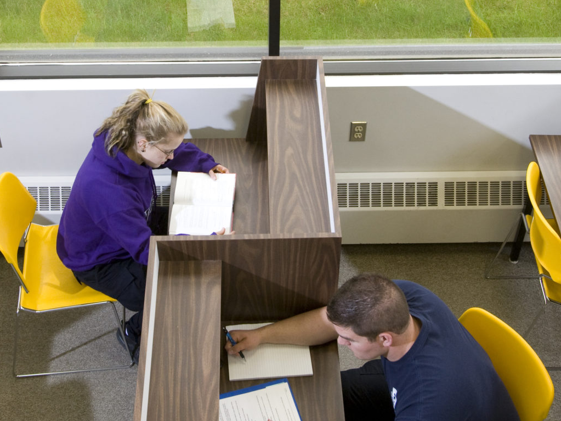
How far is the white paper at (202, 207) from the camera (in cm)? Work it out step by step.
Edge pixels: (171, 206), (233, 206)
Real size ≈ 23.4 cm
Size in the image = 233 - 171 = 62 px
Focal length ≈ 900 px
Distance from the camera = focal length × real size / size in the image = 900 × 23.4 / 62 = 339.7 cm
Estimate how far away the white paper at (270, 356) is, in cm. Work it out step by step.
Edge pixels: (228, 355), (309, 350)
Real size ≈ 25.9 cm
Size in the image = √((309 - 228)² + (355 - 350)²) = 81 px
Distance from the camera = focal length × real size / size in the image = 900 × 25.9 / 81 = 287.8 cm
